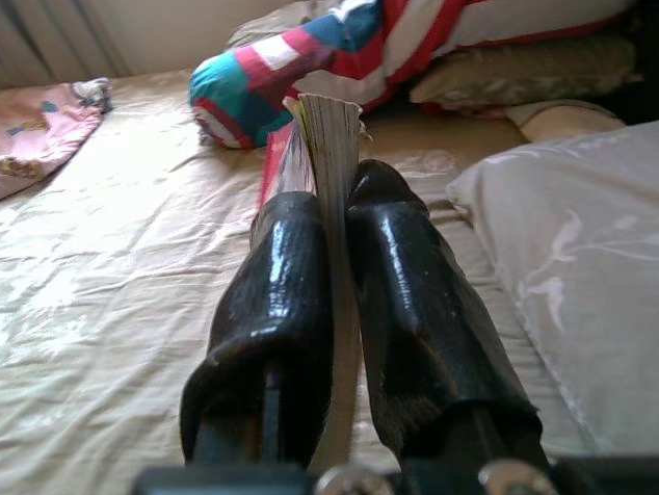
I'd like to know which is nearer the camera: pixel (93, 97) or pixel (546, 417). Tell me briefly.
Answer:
Pixel (546, 417) is closer.
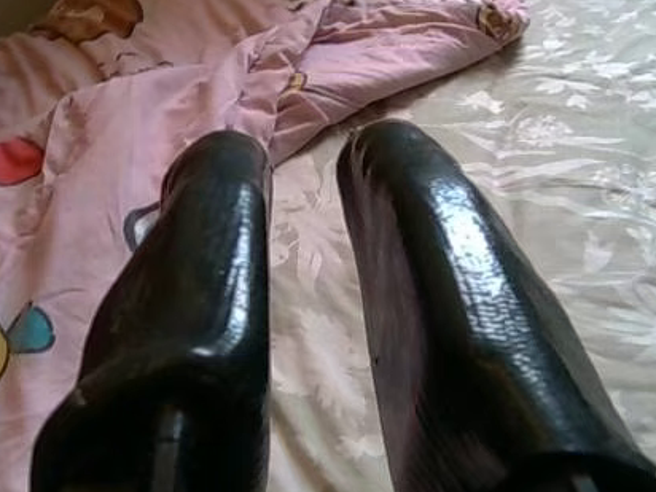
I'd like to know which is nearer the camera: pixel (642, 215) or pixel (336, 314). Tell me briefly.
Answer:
Pixel (336, 314) is closer.
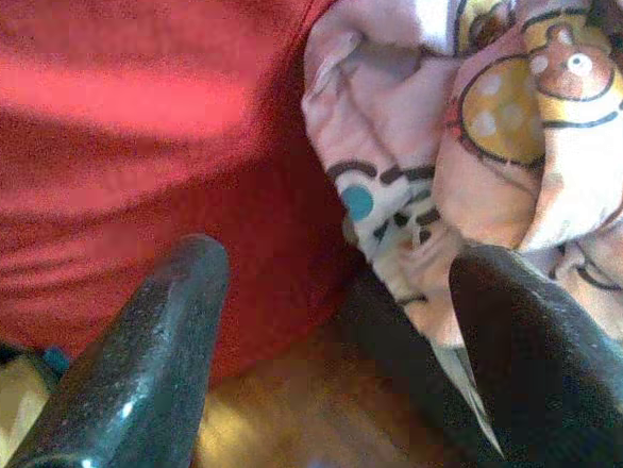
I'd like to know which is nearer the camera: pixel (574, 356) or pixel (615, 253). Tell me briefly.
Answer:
Pixel (574, 356) is closer.
